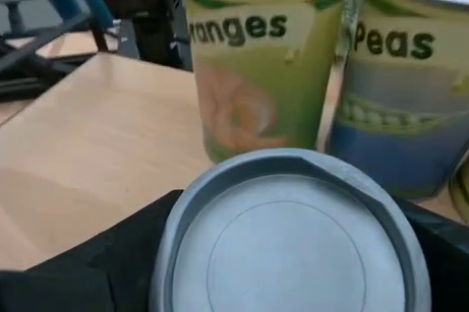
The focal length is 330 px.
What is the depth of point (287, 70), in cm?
12.8
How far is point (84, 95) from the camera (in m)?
0.225
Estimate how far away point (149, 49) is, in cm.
45.0
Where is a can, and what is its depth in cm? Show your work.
Location: (289, 237)
Endpoints: (162, 237), (416, 237)
Size in pixels = 416 - 162 = 254 px
Physical size: about 6.0 cm
Distance from the camera = focal length * physical size / size in pixels = 330 * 6.0 / 254 = 7.8 cm
